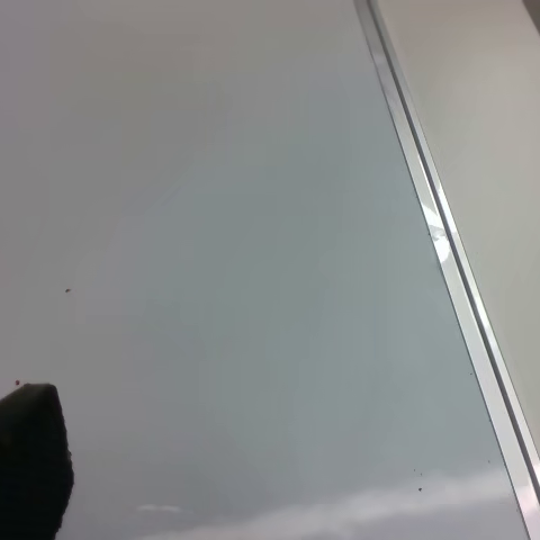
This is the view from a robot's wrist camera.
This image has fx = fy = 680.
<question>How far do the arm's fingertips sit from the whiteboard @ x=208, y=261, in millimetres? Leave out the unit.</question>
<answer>323</answer>
